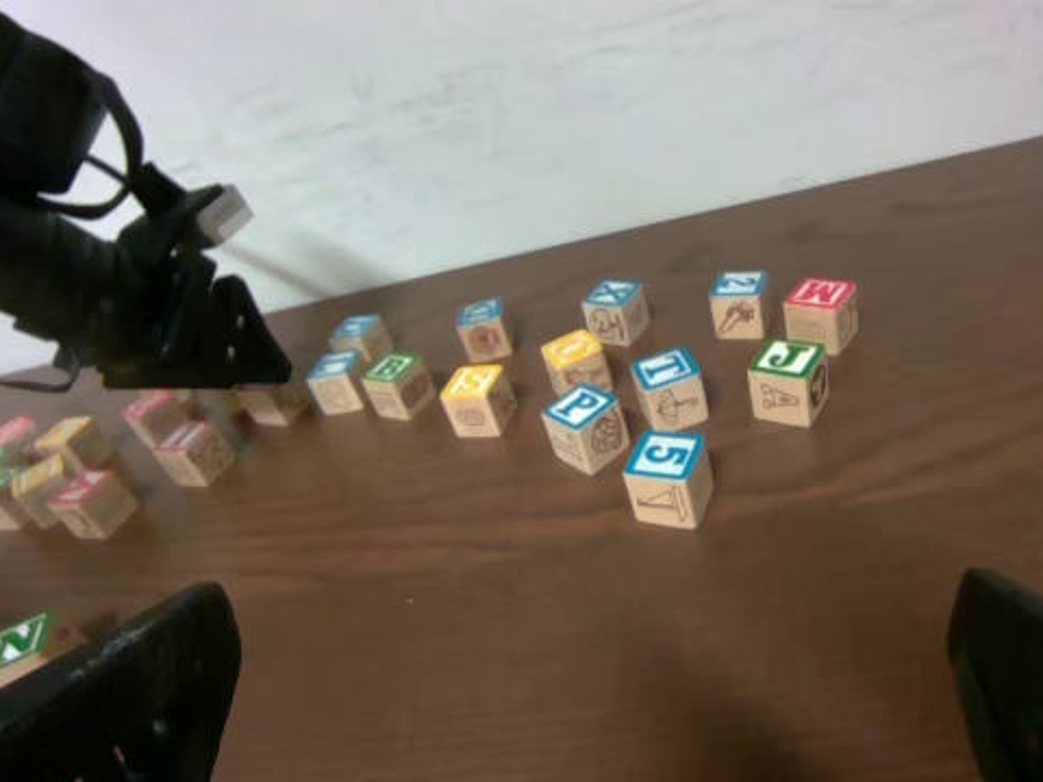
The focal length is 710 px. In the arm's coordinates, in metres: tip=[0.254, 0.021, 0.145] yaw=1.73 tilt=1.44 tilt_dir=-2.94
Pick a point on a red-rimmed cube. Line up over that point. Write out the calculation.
Red-rimmed cube: at (96, 502)
Where the gripper would land: below the image
Error right in the image ≈ -0.333 m
Error up in the image ≈ 0.249 m
Image right, in the arm's axes = (cos(yaw), sin(yaw)) = (cos(1.73), sin(1.73)) = (-0.159, 0.987)
Image up, in the arm's axes = (-sin(yaw), cos(yaw)) = (-0.987, -0.159)
Move = error right × image right + error up × image up = -0.333 × (-0.159, 0.987) + 0.249 × (-0.987, -0.159) = (-0.193, -0.368) m
Goal = tip + move = (0.254, 0.021) + (-0.193, -0.368) = (0.061, -0.347) m
Distance to move = √((-0.193)² + (-0.368)²) = 0.416 m
Lined up before moving (within 0.02 m)? 0.416 ≥ 0.02, so no
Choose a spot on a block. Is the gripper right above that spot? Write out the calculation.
Block: at (670, 465)
Where the gripper would land: below the image
Error right in the image ≈ 0.006 m
Error up in the image ≈ 0.177 m
Image right, in the arm's axes = (cos(yaw), sin(yaw)) = (cos(1.73), sin(1.73)) = (-0.159, 0.987)
Image up, in the arm's axes = (-sin(yaw), cos(yaw)) = (-0.987, -0.159)
Move = error right × image right + error up × image up = 0.006 × (-0.159, 0.987) + 0.177 × (-0.987, -0.159) = (-0.176, -0.022) m
Goal = tip + move = (0.254, 0.021) + (-0.176, -0.022) = (0.078, -0.001) m
Distance to move = √((-0.176)² + (-0.022)²) = 0.177 m
Lined up (within 0.02 m)? 0.177 ≥ 0.02, so no
